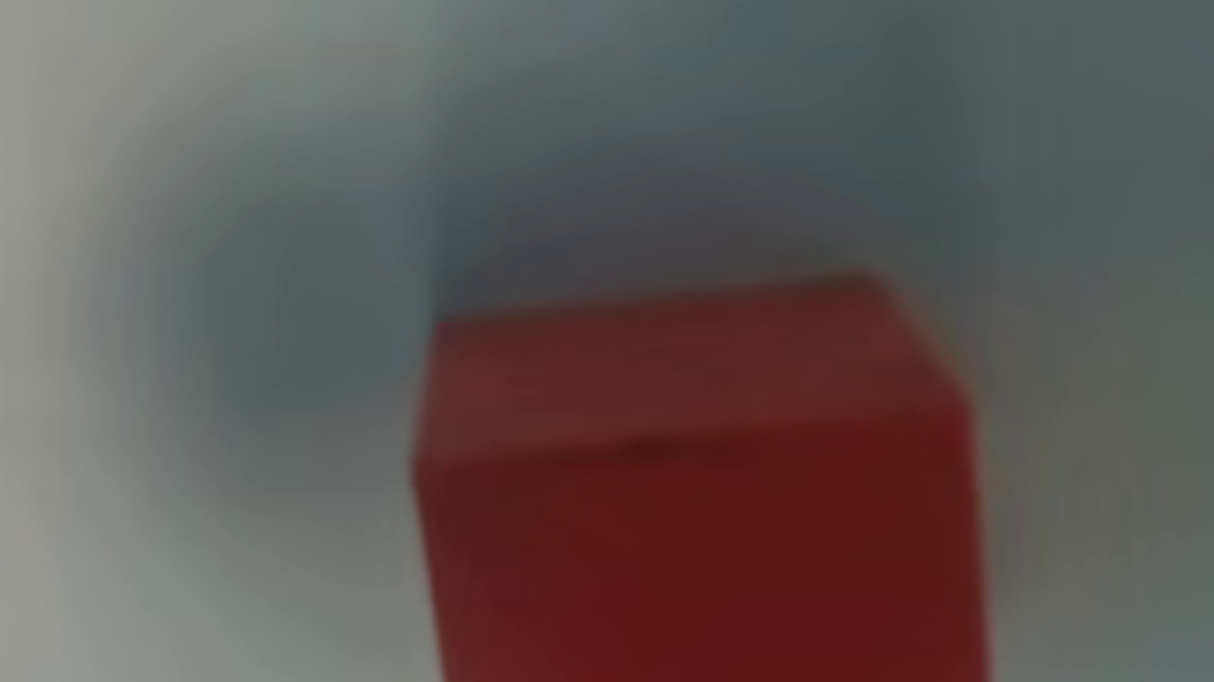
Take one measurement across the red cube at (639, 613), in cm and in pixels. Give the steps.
Real span ≈ 4.0 cm
Edges: (440, 641), (984, 567)
Apparent span = √((984 − 440)² + (641 − 567)²) = 549 px
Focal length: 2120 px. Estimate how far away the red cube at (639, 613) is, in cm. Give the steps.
Depth = focal length × real span / apparent span = 2120 × 4.0 / 549 = 15.4 cm
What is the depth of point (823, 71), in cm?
18.6
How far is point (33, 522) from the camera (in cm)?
19.0
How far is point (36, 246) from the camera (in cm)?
18.4
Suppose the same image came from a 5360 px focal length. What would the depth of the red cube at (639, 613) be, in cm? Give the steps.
Depth = focal length × real span / apparent span = 5360 × 4.0 / 549 = 39.1 cm
